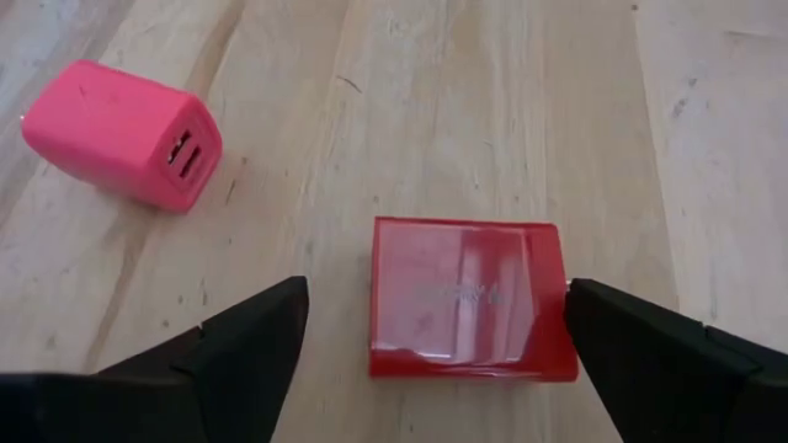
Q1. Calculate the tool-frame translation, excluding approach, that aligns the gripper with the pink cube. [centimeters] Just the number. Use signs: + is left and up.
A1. (+9, +4)

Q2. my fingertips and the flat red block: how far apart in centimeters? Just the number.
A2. 1

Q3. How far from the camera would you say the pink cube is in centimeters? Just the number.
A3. 11

